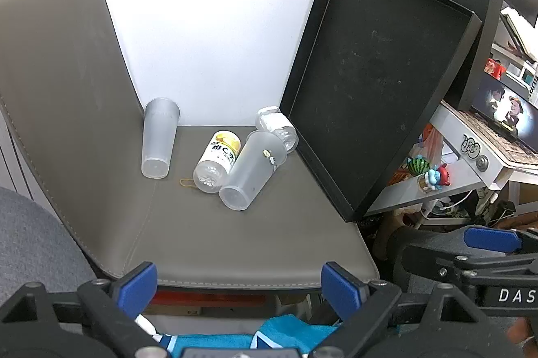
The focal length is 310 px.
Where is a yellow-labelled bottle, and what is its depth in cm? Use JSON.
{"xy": [216, 160], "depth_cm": 53.5}
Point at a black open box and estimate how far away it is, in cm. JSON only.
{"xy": [377, 84], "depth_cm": 46.8}
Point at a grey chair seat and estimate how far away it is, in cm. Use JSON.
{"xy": [244, 240], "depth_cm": 47.9}
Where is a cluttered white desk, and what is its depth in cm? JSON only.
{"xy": [488, 166], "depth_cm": 29.0}
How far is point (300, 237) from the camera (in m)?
0.49
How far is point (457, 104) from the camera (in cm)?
36.0
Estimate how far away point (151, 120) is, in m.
0.61
